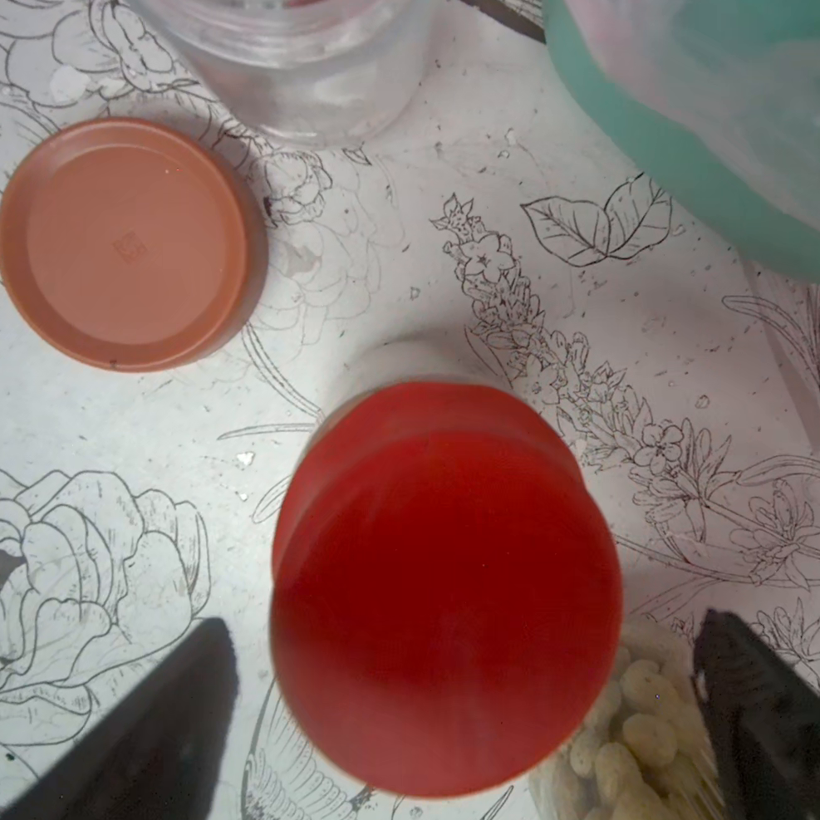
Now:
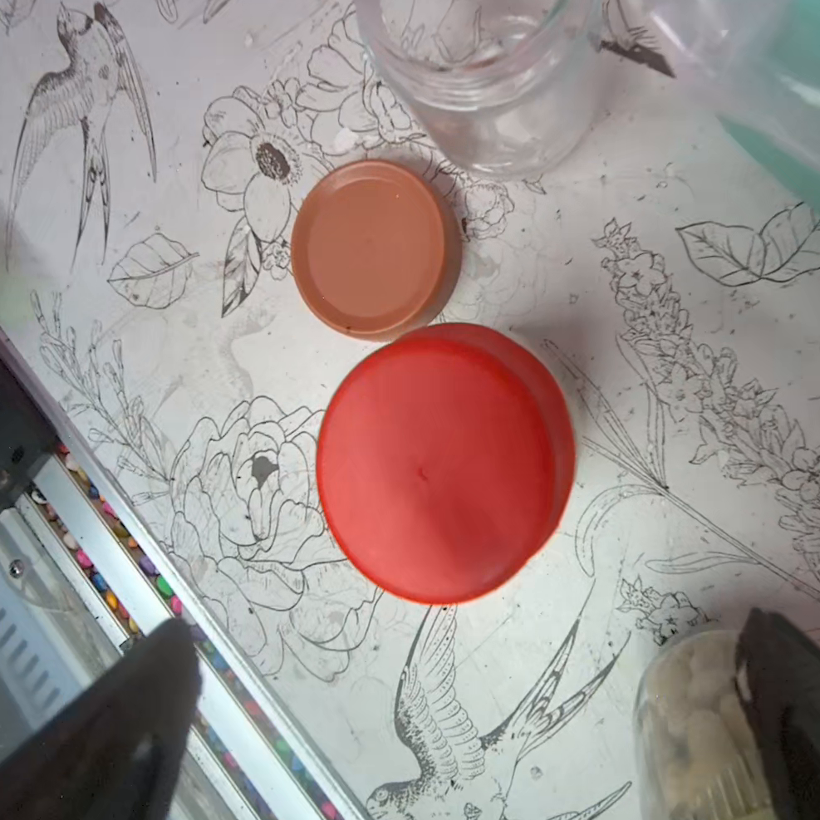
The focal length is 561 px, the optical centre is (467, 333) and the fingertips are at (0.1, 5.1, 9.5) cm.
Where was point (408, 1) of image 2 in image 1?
out of view
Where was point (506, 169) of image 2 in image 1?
[321, 138]
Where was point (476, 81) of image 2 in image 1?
[285, 27]
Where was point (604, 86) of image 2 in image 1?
[433, 32]
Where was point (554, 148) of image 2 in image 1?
[383, 112]
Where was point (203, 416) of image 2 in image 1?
out of view
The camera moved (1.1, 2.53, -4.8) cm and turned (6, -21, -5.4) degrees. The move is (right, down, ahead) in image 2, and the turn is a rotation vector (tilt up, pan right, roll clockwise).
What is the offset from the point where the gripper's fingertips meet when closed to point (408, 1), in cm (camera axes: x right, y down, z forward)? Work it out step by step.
Match in image 1: out of view, so can't triangulate
Depth by eye ~ 19.3 cm
Right of the camera ~ -2.0 cm
Down from the camera ~ -10.6 cm
Offset = (right, down, depth) - fingertips = (-2.0, -10.6, 19.3) - (0.1, 5.1, 9.5) = (-2.1, -15.7, 9.8) cm
Between the fingers? no
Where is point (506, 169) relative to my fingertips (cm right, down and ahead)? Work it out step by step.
Match in image 1: (321, 138)
Lens distortion: small
Corrected for the turn = (321, 138) rotated by (-6, 21, 5.4) degrees = (546, 203)
Parallax in x = 546 - 506 = 40 px
Pixels from centre = 546 - 467 = 79 px
Depth = (focal length * move right - pixels from centre * move ahead) / parallax = (561 * 1.1 - 79 * (-4.8)) / 40 = (617.1 - (-379.2)) / 40 = 996.3 / 40 = 24.9 cm
Right of the camera ~ 1.7 cm
Down from the camera ~ -6.8 cm
Offset = (right, down, depth) - fingertips = (1.7, -6.8, 24.9) - (0.1, 5.1, 9.5) = (1.6, -11.9, 15.4) cm
Between the fingers? no
